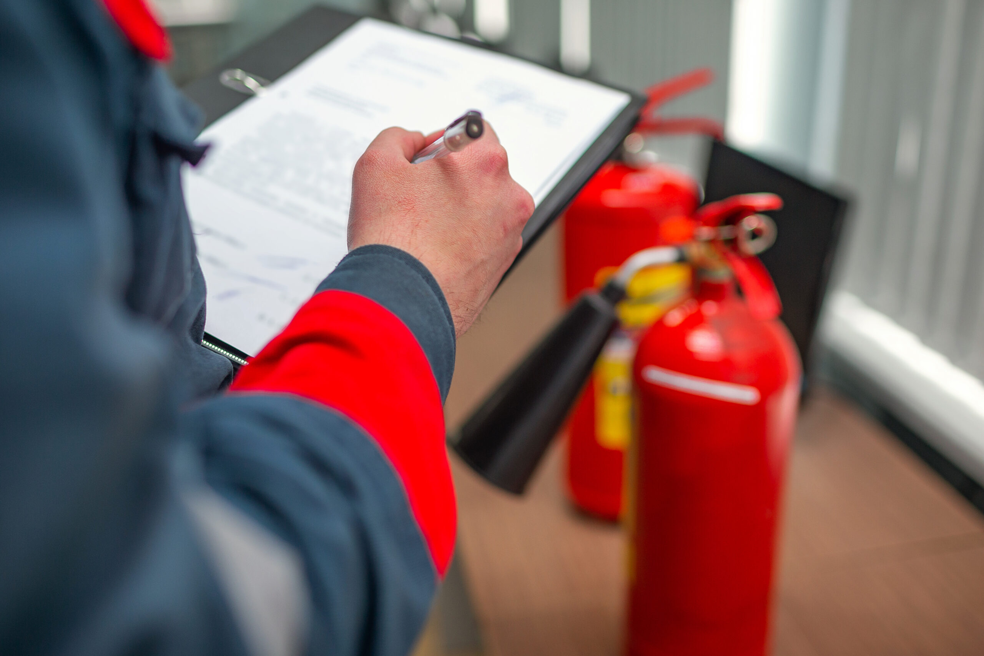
> Which is farther away in this picture, the pen @ column 454, row 137 or the second red fire extinguisher @ column 595, row 254?
The second red fire extinguisher.
> Which is farther away in this picture, the point at column 0, row 386 or the white paper document @ column 321, row 148?
The white paper document @ column 321, row 148.
> Which is farther away in this picture, the black clipboard @ column 324, row 34 or the point at column 943, row 268?
The point at column 943, row 268.
> Which is farther away in this picture, the point at column 72, row 246 or the black extinguisher hose @ column 545, row 384?
The black extinguisher hose @ column 545, row 384.
